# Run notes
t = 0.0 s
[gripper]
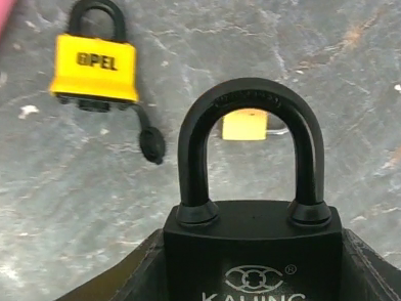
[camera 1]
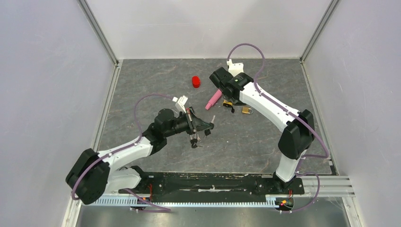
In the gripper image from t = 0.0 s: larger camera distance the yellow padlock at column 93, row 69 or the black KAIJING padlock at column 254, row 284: the yellow padlock
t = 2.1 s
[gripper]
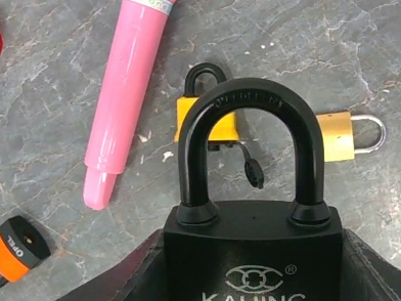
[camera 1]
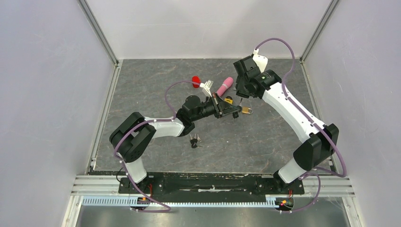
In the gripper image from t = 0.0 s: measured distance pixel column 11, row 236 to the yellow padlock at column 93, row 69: 12.0 cm
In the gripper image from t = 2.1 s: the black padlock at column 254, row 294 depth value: 12.6 cm
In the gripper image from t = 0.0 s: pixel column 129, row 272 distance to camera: 10.5 cm
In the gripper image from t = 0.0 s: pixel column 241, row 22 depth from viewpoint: 31.3 cm
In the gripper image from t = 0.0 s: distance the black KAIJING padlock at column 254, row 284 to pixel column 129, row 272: 3.9 cm
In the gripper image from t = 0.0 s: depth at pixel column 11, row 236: 29.7 cm
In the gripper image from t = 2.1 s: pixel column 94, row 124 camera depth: 36.6 cm
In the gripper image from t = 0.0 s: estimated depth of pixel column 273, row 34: 31.8 cm
